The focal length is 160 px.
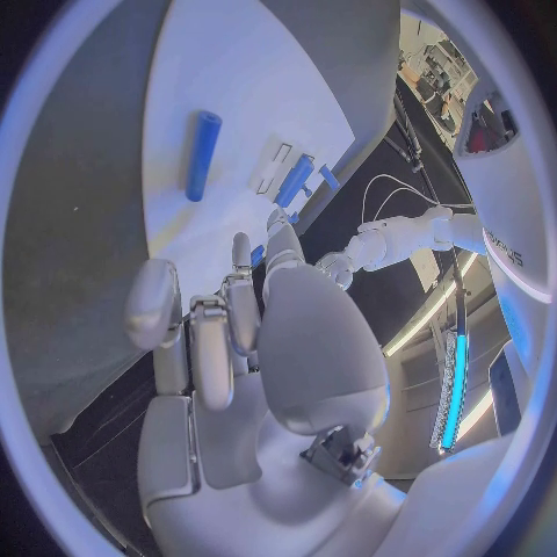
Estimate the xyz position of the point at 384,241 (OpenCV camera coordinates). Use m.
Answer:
(0.300, -0.077, 0.353)

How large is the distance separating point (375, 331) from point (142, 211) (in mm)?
1375

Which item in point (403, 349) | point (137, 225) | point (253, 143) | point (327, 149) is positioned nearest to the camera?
point (137, 225)

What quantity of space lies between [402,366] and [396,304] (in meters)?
2.58

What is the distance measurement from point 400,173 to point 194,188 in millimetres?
901

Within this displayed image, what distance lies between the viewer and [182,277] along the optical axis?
0.19m

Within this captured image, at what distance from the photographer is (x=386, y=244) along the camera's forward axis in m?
0.35

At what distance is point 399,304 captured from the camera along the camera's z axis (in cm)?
97.2

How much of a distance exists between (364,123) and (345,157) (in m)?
0.10

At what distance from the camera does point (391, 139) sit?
495mm

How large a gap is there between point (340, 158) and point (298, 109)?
27.0cm

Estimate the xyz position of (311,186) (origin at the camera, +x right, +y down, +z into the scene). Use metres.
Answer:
(0.084, -0.159, 0.311)

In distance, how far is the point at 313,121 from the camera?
142 mm

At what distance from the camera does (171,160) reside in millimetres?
75

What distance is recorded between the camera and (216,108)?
0.230ft

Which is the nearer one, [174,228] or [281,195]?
[174,228]

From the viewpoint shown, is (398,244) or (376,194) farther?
(376,194)

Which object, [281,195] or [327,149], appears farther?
[327,149]

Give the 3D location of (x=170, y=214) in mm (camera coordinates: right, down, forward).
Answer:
(-82, -41, 105)

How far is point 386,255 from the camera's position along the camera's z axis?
1.181 ft

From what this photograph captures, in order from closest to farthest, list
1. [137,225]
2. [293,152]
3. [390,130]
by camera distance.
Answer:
[137,225]
[293,152]
[390,130]

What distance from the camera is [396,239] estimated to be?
34.8 centimetres

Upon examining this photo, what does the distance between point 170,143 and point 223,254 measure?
0.19 m
